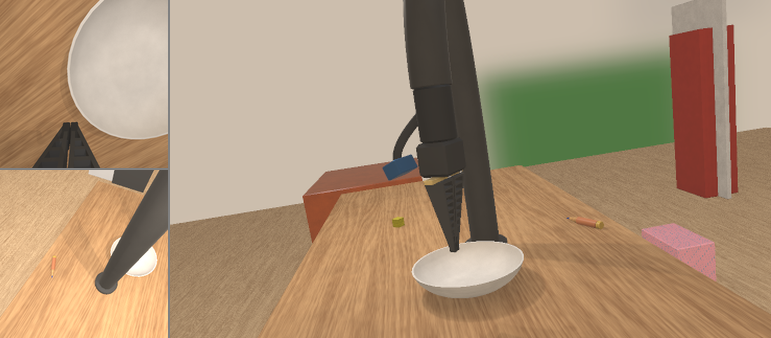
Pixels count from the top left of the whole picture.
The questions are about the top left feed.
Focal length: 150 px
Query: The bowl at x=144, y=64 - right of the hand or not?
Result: yes
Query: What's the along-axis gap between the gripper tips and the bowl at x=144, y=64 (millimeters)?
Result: 95 millimeters
